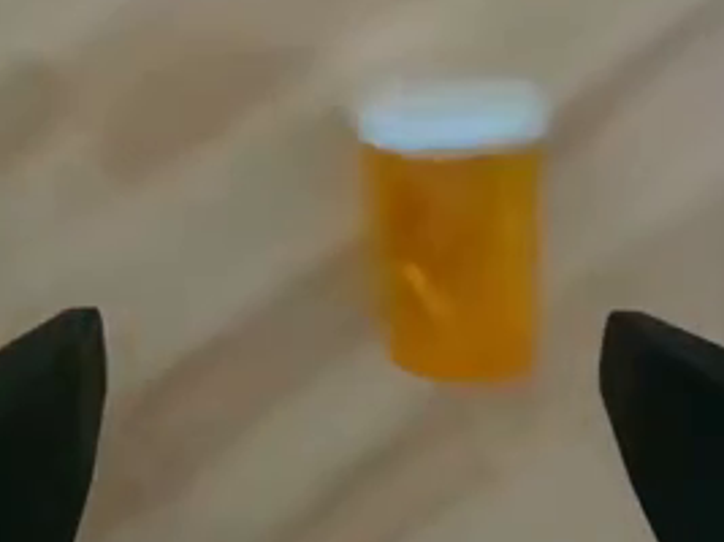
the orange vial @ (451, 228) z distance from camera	23 cm.
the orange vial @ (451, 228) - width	5 cm.
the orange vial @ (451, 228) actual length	8 cm.
